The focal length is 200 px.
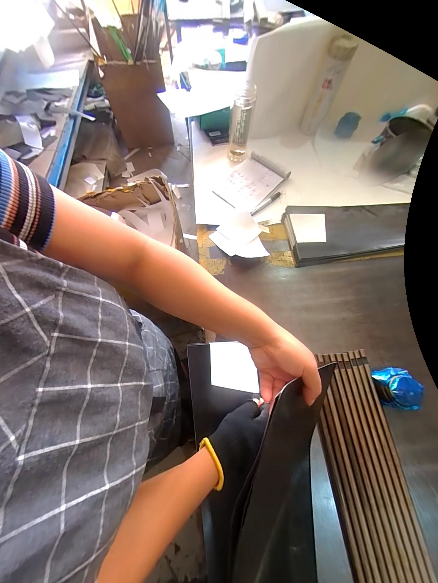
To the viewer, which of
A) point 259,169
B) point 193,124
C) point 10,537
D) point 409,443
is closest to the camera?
point 10,537

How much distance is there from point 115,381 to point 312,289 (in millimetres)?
452

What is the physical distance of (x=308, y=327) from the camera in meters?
0.459

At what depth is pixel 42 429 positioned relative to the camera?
139 millimetres

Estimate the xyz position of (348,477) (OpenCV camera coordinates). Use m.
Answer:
(0.227, 0.327, 0.354)

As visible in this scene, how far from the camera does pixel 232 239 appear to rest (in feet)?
1.807

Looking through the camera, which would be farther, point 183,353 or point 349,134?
point 183,353

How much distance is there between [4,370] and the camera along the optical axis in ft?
0.420

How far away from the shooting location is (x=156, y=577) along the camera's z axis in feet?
2.836

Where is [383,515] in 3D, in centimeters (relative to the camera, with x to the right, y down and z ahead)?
(27.0, 36.8, 33.2)

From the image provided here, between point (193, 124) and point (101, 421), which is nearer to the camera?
point (101, 421)

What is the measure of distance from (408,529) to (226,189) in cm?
81.4

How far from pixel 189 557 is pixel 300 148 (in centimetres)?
172.5

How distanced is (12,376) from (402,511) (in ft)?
1.873

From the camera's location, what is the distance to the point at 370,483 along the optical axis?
1.146 ft

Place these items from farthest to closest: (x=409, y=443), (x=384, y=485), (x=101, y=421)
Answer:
(x=409, y=443)
(x=384, y=485)
(x=101, y=421)

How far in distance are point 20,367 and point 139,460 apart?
14.7cm

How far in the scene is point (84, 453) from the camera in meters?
0.157

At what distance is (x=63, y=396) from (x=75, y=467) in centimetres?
5.6

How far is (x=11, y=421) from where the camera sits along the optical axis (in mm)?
126

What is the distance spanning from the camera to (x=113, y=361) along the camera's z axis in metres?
0.191

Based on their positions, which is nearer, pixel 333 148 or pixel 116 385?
pixel 116 385

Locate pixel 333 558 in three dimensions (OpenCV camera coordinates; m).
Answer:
(0.182, 0.427, 0.322)
